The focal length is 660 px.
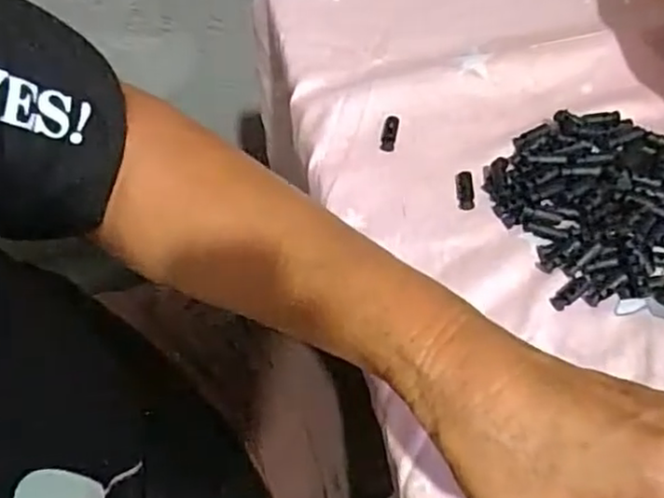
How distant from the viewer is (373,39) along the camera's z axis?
488 mm

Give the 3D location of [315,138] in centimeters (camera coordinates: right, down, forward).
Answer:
(-1.1, -7.3, 43.9)

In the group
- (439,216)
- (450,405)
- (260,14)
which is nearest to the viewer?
(450,405)

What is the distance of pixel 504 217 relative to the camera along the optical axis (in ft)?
1.308

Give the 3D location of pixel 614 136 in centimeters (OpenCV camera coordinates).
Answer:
(18.0, -7.2, 41.3)

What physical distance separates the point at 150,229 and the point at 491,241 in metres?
0.199

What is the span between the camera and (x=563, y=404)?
0.218 m

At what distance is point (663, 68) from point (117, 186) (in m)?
0.382

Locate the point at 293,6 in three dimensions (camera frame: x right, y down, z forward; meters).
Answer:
(-0.029, -0.185, 0.507)

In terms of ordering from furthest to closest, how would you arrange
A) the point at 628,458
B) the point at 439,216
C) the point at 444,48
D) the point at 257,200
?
the point at 444,48 → the point at 439,216 → the point at 257,200 → the point at 628,458

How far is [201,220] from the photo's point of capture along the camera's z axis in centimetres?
29.7

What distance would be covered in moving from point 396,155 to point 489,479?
0.825 feet

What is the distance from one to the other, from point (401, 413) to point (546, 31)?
0.312 metres

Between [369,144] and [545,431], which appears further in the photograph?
[369,144]

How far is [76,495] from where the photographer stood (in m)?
0.230

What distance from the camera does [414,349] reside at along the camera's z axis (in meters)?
0.238

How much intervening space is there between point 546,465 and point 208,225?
17.0cm

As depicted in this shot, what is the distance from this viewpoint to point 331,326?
26.3 centimetres

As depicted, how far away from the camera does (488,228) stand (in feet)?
1.308

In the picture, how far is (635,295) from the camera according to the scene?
36.8 cm

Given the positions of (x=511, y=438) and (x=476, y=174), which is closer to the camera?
(x=511, y=438)

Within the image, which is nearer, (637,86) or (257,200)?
(257,200)

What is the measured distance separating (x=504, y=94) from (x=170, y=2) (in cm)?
53.3
